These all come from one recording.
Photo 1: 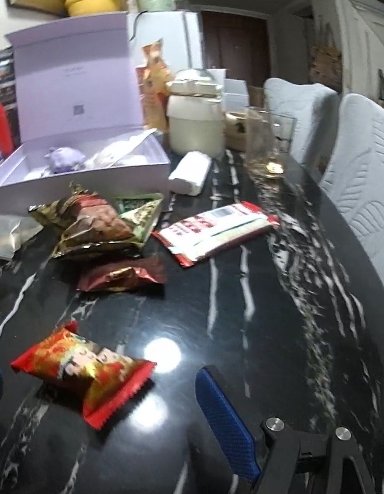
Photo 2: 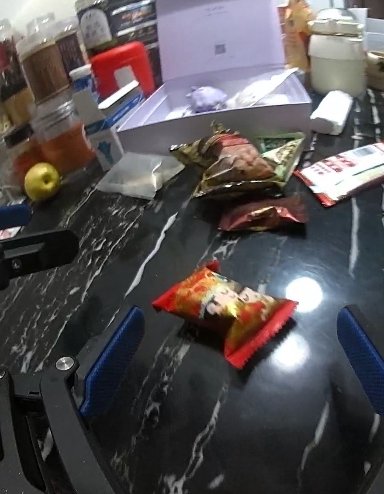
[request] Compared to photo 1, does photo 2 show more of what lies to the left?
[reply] Yes
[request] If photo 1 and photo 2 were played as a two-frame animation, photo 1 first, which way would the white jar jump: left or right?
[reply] Right
